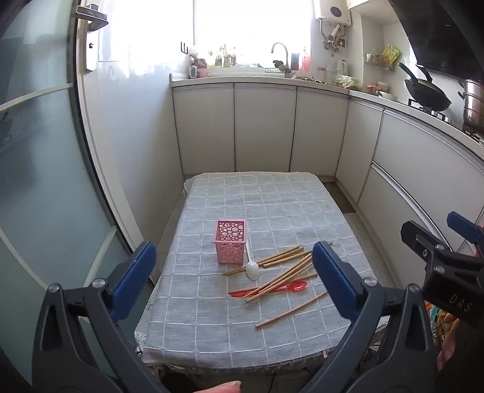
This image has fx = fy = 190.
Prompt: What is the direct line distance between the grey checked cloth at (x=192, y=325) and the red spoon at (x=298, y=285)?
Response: The vector from the grey checked cloth at (x=192, y=325) to the red spoon at (x=298, y=285) has a length of 26.5 centimeters.

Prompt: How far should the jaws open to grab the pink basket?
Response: To grasp the pink basket, the gripper must open about 7.3 centimeters.

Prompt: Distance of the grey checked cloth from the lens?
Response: The grey checked cloth lies at roughly 32.3 centimeters from the camera.

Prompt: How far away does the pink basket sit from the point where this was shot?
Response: The camera is separated from the pink basket by 49.2 centimeters.

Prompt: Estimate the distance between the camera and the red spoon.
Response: From the lens, the red spoon is about 39.8 centimeters away.

